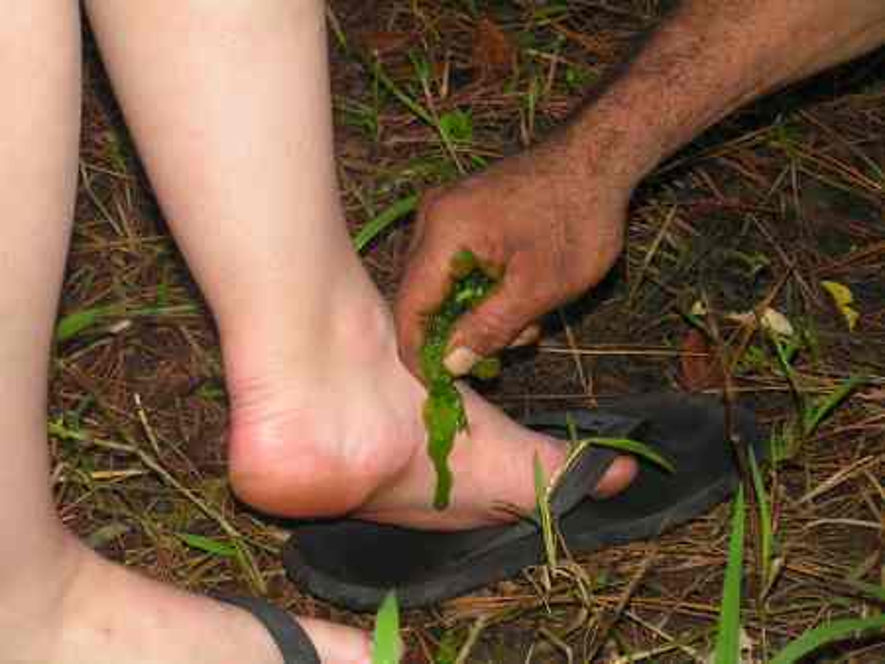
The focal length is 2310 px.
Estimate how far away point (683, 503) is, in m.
1.23
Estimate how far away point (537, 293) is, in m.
1.15
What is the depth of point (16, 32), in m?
0.90
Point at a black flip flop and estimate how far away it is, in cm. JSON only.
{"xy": [520, 547], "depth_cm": 120.1}
